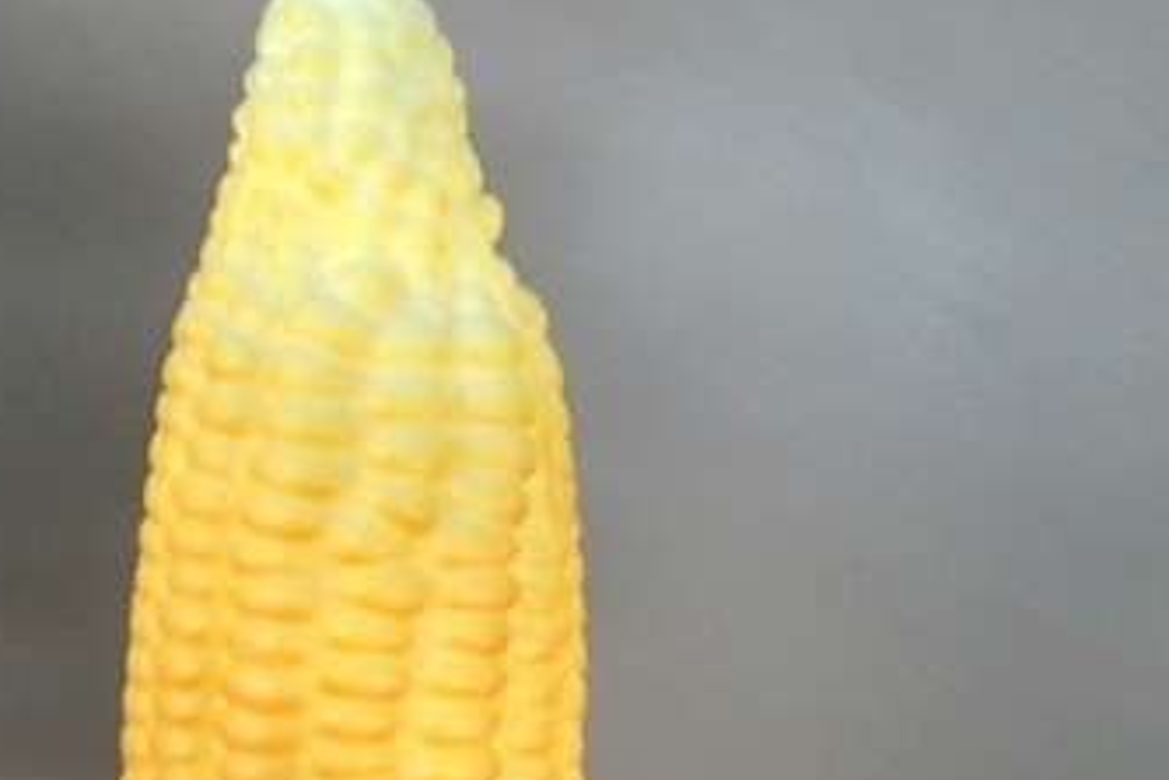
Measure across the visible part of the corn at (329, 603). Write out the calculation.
True size ≈ 4.0 cm
Edge pixels: (134, 603), (579, 603)
Size in pixels = 579 − 134 = 445 px
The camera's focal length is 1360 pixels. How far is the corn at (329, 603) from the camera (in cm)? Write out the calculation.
Distance from the camera = focal length × true size / size in pixels = 1360 × 4.0 / 445 = 12.2 cm
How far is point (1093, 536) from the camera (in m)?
0.336
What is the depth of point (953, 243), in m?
0.322
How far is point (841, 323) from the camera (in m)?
0.326
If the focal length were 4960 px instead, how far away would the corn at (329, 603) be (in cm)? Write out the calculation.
Distance from the camera = focal length × true size / size in pixels = 4960 × 4.0 / 445 = 44.6 cm
